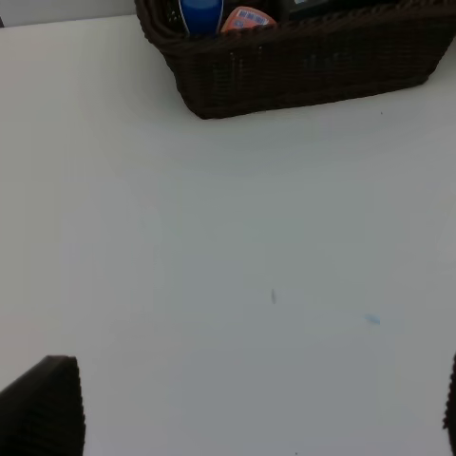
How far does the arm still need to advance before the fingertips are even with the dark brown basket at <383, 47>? about 38.0 centimeters
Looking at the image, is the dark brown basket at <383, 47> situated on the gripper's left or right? right
